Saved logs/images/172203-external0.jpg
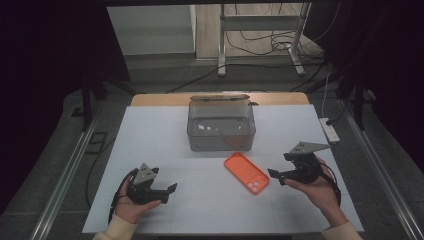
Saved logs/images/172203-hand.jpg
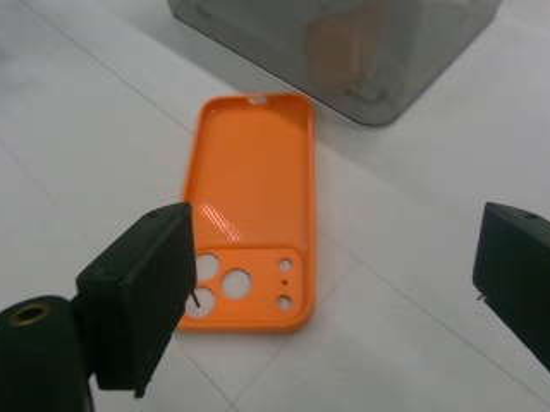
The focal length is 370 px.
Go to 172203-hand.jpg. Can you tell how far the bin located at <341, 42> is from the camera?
About 198 millimeters

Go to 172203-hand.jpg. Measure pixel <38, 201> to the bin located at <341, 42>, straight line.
About 208 millimeters

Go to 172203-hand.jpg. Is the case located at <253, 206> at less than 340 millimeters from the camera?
Yes

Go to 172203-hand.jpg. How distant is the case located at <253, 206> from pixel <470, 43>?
About 201 millimeters

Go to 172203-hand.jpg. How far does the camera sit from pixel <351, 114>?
About 239 millimeters

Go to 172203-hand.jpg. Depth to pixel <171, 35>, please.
About 314 millimeters

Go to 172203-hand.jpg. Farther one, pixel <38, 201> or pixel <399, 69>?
Pixel <38, 201>

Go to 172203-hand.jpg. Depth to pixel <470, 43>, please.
About 263 millimeters

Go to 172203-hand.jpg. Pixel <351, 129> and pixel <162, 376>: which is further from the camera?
Pixel <351, 129>

